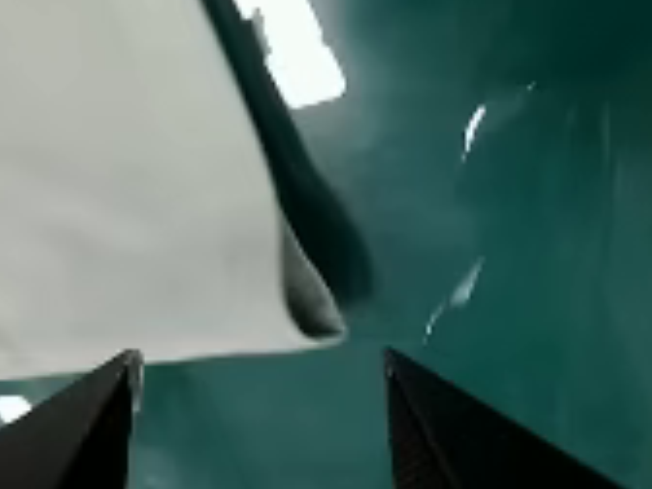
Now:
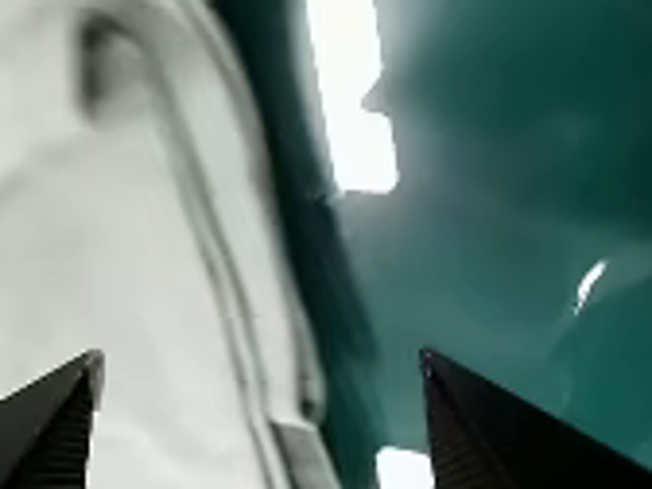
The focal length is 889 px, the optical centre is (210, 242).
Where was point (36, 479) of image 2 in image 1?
on the gripper
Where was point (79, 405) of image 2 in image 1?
on the gripper
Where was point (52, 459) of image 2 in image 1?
on the gripper
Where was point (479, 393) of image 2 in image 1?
on the gripper
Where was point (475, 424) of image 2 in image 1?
on the gripper
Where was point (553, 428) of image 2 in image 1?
on the gripper
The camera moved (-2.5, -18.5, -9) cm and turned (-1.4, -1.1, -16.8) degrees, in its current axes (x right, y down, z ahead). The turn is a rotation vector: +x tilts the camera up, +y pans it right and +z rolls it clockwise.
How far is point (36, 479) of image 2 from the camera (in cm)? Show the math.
In image 1: it moves with the camera, so can't triangulate
Depth ≈ 13.1 cm
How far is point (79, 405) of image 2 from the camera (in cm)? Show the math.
In image 1: it moves with the camera, so can't triangulate
Depth ≈ 14.8 cm
